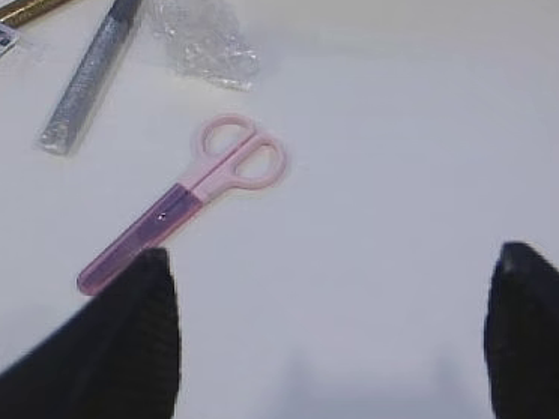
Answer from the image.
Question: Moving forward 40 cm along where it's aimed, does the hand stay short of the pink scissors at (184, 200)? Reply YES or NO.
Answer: NO.

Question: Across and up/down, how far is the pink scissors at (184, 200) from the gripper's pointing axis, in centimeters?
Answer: It's 7.0 cm to the left and 12.3 cm down in the gripper's frame.

